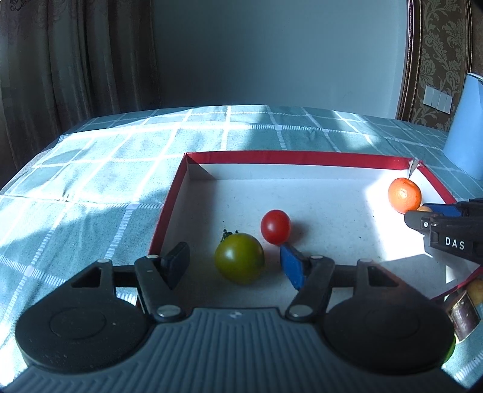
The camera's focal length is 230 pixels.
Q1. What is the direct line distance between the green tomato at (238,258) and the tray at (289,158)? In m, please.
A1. 0.154 m

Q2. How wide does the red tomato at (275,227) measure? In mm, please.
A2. 26 mm

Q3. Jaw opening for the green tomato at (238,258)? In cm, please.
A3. 3.3 cm

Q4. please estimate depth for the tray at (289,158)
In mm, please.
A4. 250 mm

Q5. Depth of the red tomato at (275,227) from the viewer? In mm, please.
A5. 173 mm

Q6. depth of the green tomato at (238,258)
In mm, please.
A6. 133 mm

